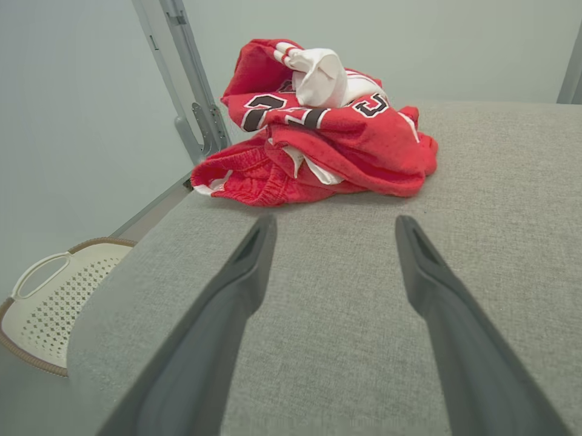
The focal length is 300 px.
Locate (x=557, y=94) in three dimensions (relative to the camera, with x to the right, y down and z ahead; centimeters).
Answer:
(60.3, -28.2, 57.7)

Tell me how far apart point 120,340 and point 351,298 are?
0.578 feet

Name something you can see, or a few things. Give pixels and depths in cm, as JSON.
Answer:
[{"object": "white perforated basket", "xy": [51, 300], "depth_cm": 61.0}, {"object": "garment", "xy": [321, 128], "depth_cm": 23.2}]

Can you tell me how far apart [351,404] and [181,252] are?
189 millimetres

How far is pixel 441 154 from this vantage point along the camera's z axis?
29.0 centimetres

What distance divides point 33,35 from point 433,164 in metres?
0.784

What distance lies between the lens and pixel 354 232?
23.8 cm

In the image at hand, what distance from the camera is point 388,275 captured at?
0.204 m

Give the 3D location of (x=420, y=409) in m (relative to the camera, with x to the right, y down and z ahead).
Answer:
(0.069, 0.103, 0.150)

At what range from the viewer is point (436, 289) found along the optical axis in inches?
2.88

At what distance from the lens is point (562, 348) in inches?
5.72

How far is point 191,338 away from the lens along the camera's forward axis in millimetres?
64

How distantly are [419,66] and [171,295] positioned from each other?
28.65 inches

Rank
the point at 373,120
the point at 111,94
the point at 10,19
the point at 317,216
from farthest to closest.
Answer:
the point at 111,94, the point at 10,19, the point at 317,216, the point at 373,120

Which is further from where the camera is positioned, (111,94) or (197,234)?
(111,94)

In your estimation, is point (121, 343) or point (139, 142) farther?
point (139, 142)

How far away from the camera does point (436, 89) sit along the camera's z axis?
0.684 m

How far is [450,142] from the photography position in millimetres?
304
